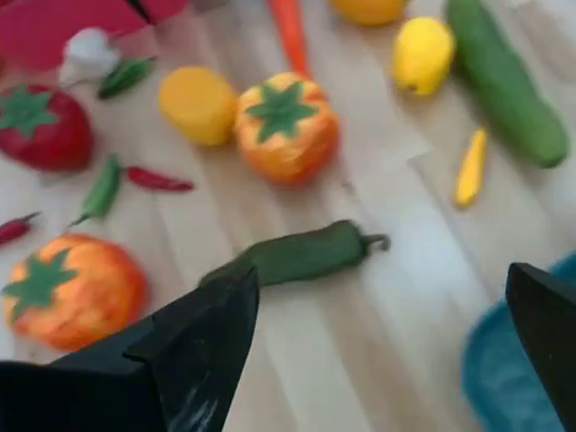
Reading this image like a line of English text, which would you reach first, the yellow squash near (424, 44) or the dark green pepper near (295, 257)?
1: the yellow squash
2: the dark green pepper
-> 2
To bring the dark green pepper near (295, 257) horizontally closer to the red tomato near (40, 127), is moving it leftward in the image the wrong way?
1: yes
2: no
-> 2
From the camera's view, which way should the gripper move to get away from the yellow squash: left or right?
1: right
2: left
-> 2
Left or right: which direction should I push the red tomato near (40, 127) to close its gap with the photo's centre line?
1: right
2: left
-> 1
